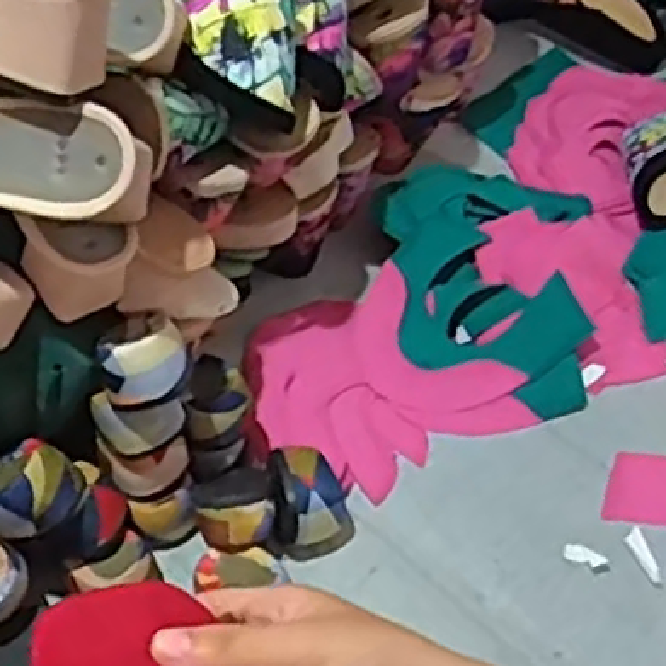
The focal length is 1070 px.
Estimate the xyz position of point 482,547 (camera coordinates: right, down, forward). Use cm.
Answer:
(9.6, 13.9, 69.7)

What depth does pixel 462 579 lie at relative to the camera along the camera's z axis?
0.681 m

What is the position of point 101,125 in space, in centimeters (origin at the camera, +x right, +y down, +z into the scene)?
(-11.4, -10.2, 52.4)

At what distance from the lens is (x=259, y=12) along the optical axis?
0.632 m

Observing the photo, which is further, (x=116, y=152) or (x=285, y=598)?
(x=116, y=152)

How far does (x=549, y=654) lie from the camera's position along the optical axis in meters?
0.646

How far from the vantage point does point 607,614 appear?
663mm

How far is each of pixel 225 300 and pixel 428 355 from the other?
0.525 ft

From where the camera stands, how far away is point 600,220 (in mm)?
864

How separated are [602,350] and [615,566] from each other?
17.4cm

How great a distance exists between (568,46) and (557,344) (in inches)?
15.28

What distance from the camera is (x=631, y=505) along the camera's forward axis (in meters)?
0.717

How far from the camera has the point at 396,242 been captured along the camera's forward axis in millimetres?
827

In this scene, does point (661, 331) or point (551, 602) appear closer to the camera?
point (551, 602)

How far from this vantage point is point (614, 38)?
1000mm

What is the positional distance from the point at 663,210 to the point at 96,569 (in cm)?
50.9

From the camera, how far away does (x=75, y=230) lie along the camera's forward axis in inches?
22.67

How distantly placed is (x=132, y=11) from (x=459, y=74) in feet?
1.242

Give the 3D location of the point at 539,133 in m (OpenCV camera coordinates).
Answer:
(0.179, -0.173, 0.946)

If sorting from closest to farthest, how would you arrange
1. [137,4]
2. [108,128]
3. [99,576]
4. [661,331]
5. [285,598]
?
[285,598] → [108,128] → [137,4] → [99,576] → [661,331]

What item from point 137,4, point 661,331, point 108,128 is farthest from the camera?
point 661,331

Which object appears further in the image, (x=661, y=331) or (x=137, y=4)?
(x=661, y=331)

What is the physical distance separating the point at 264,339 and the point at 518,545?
0.233m
